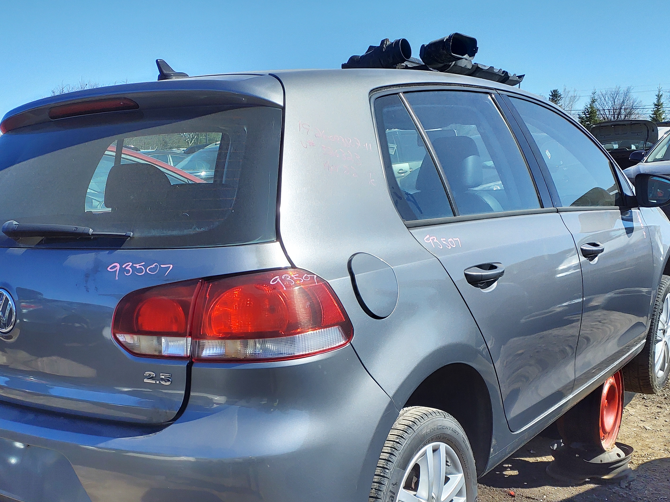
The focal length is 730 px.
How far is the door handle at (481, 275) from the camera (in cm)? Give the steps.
Edge pixels: (467, 282), (504, 268)
Physical size: about 10.3 cm
Size in pixels = sqrt((504 - 467)^2 + (282 - 268)^2) = 40 px
Depth = focal length * physical size / size in pixels = 730 * 10.3 / 40 = 188.0 cm
